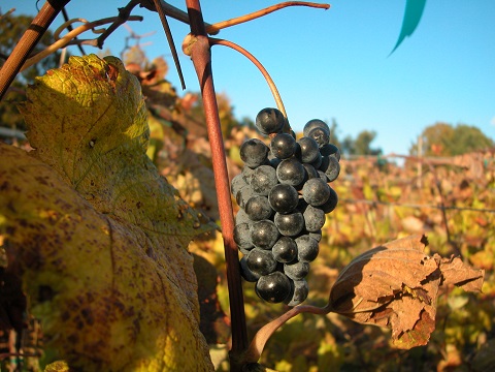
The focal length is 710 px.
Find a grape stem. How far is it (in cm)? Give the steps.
Location: (259, 67)
Opposite edges: (212, 37), (290, 129)
Size in pixels = √((290 - 212)² + (129 - 37)²) = 121 px
Actual size ≈ 4.8 cm
Distance from the camera = focal length × actual size / size in pixels = 710 × 4.8 / 121 = 28.2 cm
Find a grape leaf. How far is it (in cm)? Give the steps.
Location: (400, 287)
Opposite edges: (330, 300), (483, 273)
Size in pixels = √((483 - 330)² + (300 - 273)²) = 155 px
Actual size ≈ 6.6 cm
Distance from the camera = focal length × actual size / size in pixels = 710 × 6.6 / 155 = 30.2 cm
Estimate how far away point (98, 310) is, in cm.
21.0
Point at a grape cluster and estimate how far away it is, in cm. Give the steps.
Location: (283, 206)
Opposite edges: (272, 301), (281, 113)
Size in pixels = √((281 - 272)² + (301 - 113)²) = 188 px
Actual size ≈ 7.6 cm
Distance from the camera = focal length × actual size / size in pixels = 710 × 7.6 / 188 = 28.7 cm
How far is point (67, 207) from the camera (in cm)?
22.1
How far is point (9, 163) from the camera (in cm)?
21.8
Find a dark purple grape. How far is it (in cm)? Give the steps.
Location: (273, 287)
Opposite edges: (255, 289), (290, 285)
Size in pixels = √((290 - 255)² + (289 - 285)²) = 35 px
Actual size ≈ 1.4 cm
Distance from the camera = focal length × actual size / size in pixels = 710 × 1.4 / 35 = 28.4 cm
